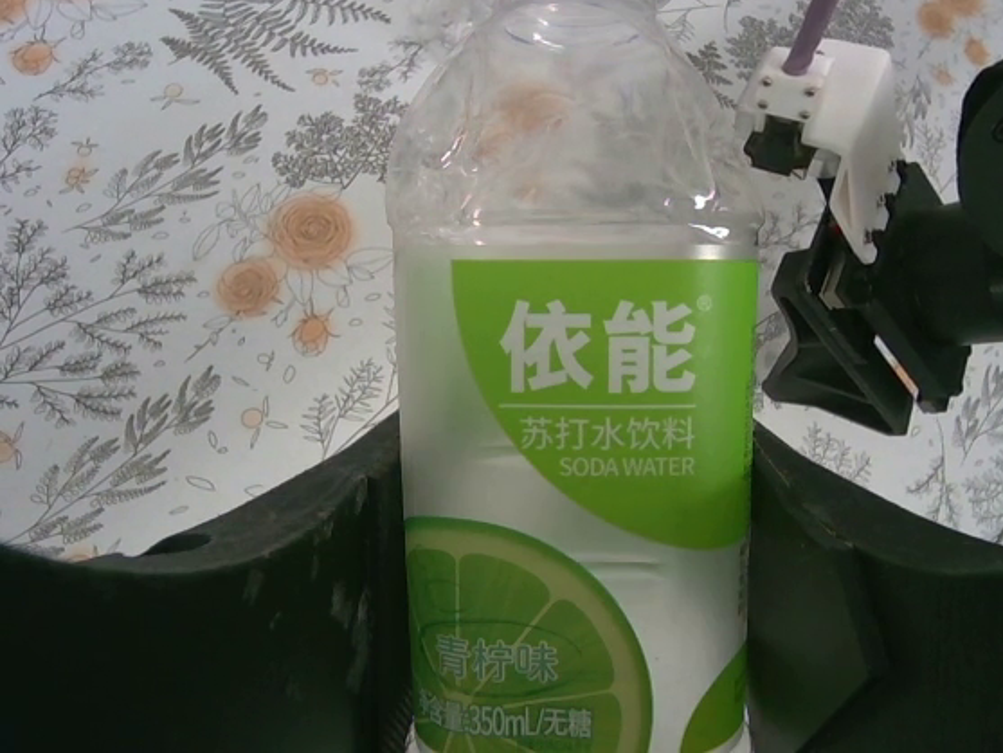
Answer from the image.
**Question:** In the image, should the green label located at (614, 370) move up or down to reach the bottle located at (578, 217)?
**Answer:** up

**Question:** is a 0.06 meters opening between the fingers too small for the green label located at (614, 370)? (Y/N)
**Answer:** N

